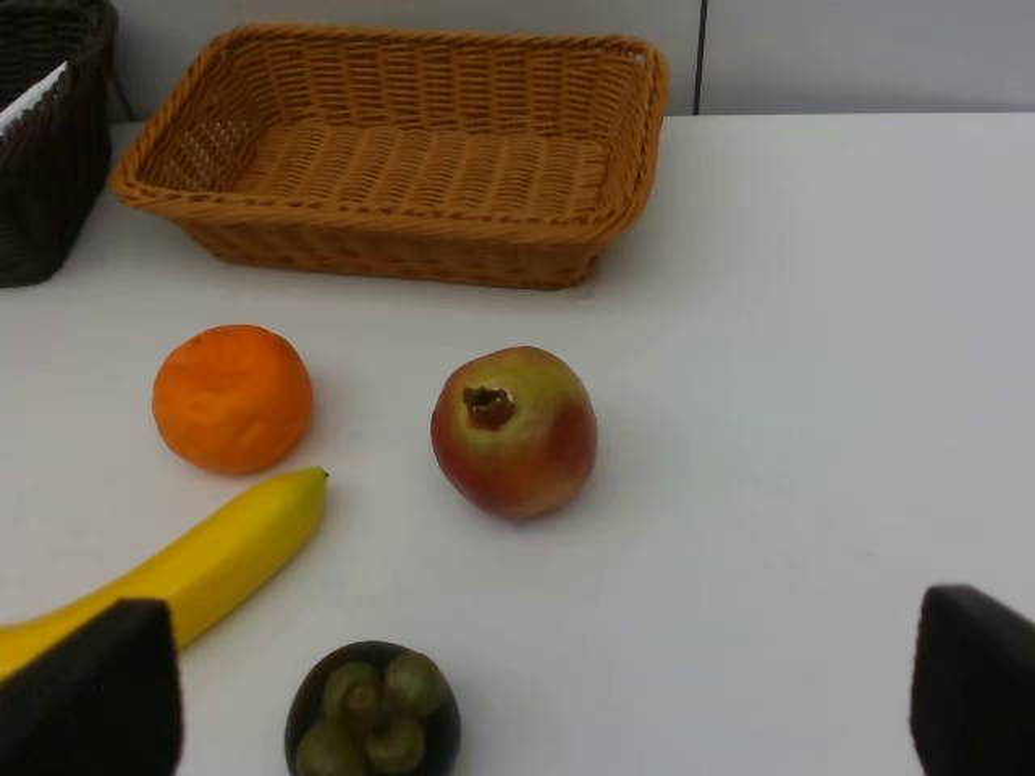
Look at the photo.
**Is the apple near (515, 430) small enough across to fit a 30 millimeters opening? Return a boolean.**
false

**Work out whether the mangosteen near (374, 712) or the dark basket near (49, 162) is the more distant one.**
the dark basket

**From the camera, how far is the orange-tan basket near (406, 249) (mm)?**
535 millimeters

